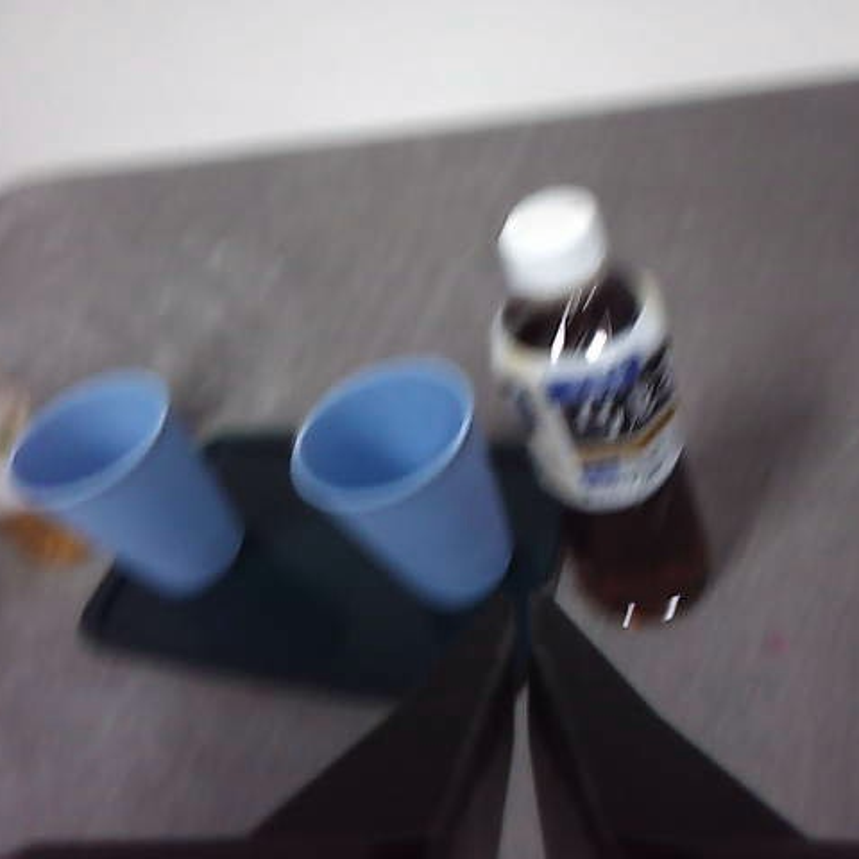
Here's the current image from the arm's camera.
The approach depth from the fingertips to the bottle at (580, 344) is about 13.6 cm.
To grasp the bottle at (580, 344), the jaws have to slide right.
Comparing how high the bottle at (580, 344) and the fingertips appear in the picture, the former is higher.
